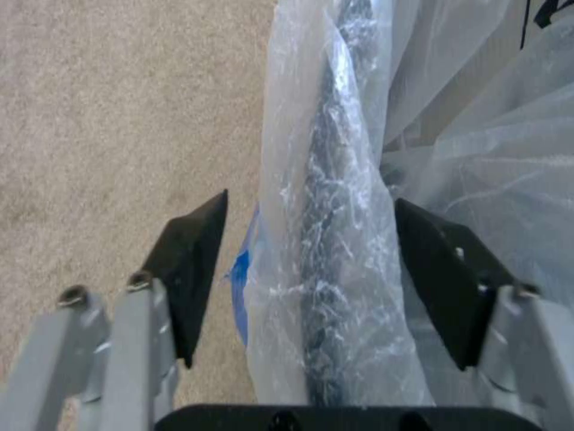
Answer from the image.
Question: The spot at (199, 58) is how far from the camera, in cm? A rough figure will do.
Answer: 36 centimetres

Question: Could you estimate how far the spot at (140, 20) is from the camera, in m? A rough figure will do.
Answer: 0.36 metres

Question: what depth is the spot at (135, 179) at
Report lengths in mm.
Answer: 344 millimetres

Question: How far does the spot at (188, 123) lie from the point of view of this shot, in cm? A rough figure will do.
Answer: 35 centimetres

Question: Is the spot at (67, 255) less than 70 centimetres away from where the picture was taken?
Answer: Yes

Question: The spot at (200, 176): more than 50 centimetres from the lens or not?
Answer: No

